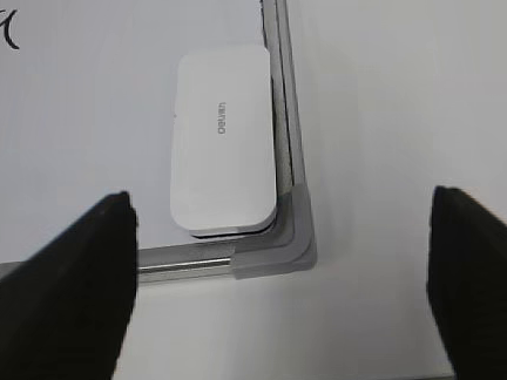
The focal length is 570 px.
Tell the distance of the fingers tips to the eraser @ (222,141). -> Approximately 23 cm.
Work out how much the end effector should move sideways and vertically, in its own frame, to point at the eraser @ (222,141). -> 3 cm to the left, then 9 cm down.
